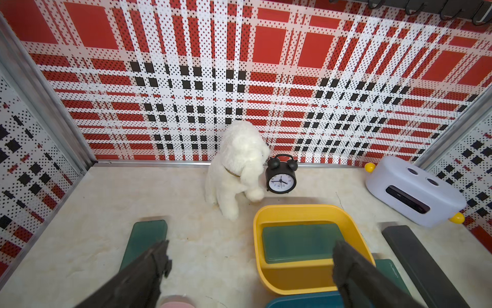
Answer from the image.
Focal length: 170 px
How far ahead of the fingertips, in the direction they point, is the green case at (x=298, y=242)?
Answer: I'd say 20.4 cm.
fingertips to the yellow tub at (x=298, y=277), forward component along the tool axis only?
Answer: Approximately 15.2 cm.
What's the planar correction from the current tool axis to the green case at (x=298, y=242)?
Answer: The in-plane displacement from the gripper axis to the green case at (x=298, y=242) amounts to 11.4 cm to the right and 26.3 cm down.
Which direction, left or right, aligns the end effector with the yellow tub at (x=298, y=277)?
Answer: The answer is right.
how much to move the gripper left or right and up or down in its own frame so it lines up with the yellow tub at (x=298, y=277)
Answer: Move the gripper 10.5 cm to the right and 29.9 cm down.
